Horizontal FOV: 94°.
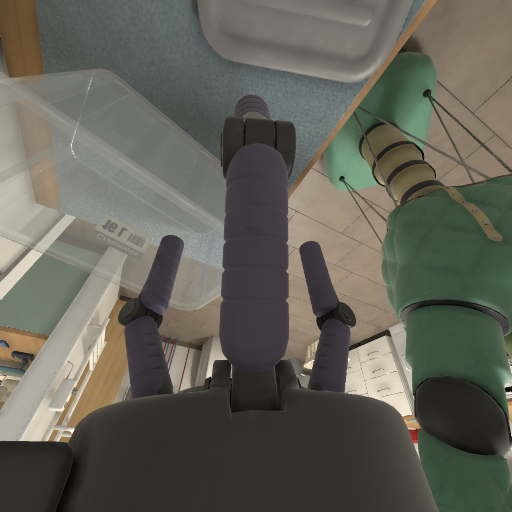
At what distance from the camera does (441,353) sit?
403 mm

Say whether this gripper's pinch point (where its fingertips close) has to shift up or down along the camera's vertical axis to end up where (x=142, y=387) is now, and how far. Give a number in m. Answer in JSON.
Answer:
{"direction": "down", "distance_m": 0.067}

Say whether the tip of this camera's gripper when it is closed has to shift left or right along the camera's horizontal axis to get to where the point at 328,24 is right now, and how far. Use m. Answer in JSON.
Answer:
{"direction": "right", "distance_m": 0.103}

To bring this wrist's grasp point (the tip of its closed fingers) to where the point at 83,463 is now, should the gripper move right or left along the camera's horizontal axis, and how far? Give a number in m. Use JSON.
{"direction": "left", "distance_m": 0.021}

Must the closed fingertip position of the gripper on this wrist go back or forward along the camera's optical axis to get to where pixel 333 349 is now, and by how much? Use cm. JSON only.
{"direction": "back", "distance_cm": 2.8}

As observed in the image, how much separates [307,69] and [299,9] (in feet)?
0.211

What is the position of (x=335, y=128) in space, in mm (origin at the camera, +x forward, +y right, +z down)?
(432, 146, -235)

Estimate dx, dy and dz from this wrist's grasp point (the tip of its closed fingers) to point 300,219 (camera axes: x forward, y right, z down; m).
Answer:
(1.534, 0.321, -0.238)

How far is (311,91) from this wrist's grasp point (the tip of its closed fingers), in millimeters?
370

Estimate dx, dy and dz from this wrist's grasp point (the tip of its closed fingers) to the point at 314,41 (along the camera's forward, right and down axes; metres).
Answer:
(0.197, 0.087, -0.278)

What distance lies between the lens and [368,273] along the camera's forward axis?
6.773 feet

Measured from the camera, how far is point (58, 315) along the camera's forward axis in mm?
1531

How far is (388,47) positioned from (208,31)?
0.817ft

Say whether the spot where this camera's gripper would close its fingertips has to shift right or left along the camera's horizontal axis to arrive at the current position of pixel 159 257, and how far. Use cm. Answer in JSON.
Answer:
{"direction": "left", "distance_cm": 4.7}

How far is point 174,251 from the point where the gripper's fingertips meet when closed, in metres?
0.045

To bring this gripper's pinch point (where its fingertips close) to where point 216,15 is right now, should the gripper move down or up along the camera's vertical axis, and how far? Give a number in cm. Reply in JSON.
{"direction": "up", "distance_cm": 29.8}

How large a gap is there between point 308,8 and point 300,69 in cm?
6.2

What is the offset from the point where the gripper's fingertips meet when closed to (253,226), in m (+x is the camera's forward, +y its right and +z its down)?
(-0.085, 0.006, 0.015)

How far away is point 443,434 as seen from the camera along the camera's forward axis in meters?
0.347

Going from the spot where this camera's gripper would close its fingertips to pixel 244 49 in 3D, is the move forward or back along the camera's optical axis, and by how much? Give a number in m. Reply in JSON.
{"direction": "forward", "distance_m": 0.204}
